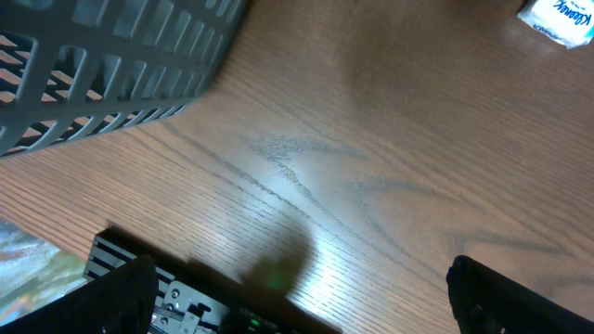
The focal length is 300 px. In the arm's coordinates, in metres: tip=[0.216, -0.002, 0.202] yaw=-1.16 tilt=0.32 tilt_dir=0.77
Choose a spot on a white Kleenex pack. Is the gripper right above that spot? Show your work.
White Kleenex pack: at (557, 17)
Where the gripper would land: (323, 168)
Offset right in the image ≈ 0.180 m
Offset up in the image ≈ 0.129 m
Image right, in the arm's axes = (cos(yaw), sin(yaw)) = (cos(-1.16), sin(-1.16)) = (0.399, -0.917)
Image up, in the arm's axes = (-sin(yaw), cos(yaw)) = (0.917, 0.399)
Move = offset right * image right + offset up * image up = 0.180 * (0.399, -0.917) + 0.129 * (0.917, 0.399) = (0.190, -0.114) m
Target = tip + move = (0.216, -0.002) + (0.190, -0.114) = (0.406, -0.116) m
Distance to move = sqrt(0.190^2 + (-0.114)^2) = 0.222 m
Lined up (within 0.02 m)? 0.222 >= 0.02, so no
